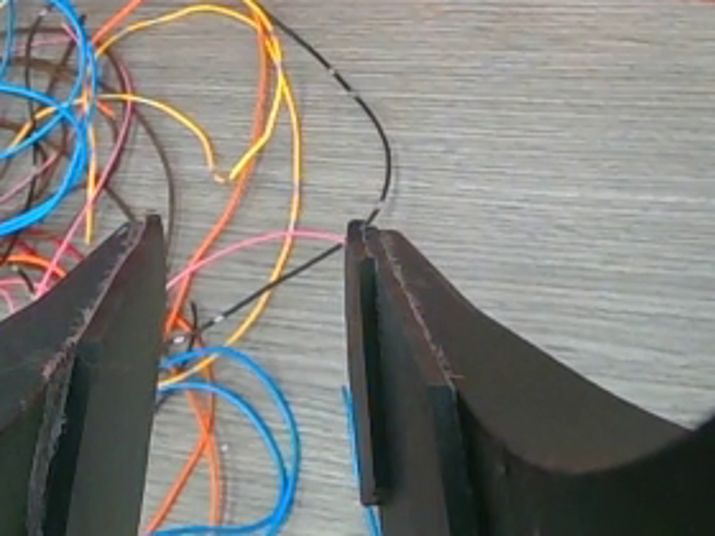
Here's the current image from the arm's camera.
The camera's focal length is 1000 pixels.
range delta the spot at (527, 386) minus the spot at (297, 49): -25.8 cm
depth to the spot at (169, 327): 33.0 cm
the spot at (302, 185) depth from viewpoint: 33.6 cm
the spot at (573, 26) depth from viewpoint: 33.2 cm
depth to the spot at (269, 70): 34.9 cm
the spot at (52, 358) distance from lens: 9.2 cm
